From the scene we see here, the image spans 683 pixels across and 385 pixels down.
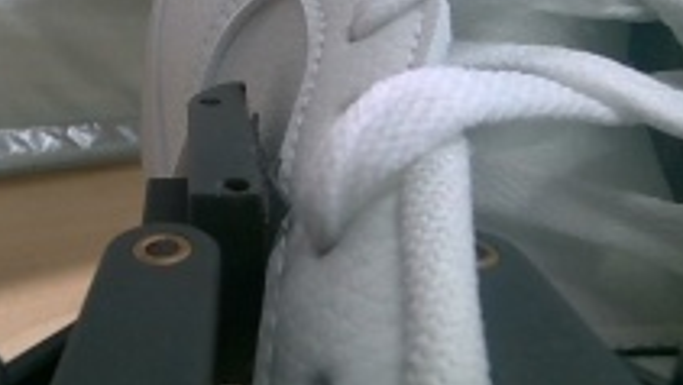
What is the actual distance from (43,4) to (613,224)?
383 mm

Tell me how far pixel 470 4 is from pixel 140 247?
0.193ft

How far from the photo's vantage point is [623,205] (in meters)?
0.117

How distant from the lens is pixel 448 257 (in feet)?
0.240

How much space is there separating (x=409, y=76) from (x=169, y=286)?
0.037 m

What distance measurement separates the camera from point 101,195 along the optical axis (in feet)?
1.088

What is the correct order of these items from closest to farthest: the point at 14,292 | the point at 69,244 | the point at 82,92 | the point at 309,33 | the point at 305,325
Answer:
the point at 305,325, the point at 309,33, the point at 14,292, the point at 69,244, the point at 82,92

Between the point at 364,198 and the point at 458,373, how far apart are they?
22 millimetres

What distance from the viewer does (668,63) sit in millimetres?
119

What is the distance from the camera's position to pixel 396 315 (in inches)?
2.78

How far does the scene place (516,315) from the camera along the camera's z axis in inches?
2.87

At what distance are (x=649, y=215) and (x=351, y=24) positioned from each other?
56 mm

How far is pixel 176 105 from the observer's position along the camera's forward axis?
0.133 m

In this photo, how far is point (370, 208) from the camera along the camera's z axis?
0.257 ft

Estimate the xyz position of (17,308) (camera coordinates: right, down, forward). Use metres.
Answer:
(-0.127, 0.046, 0.262)

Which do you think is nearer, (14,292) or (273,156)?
(273,156)

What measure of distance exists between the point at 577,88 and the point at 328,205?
39mm

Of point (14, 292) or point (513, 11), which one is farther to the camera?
point (14, 292)

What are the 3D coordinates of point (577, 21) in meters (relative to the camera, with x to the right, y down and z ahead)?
(0.036, -0.027, 0.113)

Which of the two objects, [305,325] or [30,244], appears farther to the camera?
[30,244]

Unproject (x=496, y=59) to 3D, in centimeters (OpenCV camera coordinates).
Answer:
(2.0, -1.8, 9.6)

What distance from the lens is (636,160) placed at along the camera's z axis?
116 millimetres

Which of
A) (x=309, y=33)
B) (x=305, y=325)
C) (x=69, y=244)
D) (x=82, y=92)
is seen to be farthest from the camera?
(x=82, y=92)
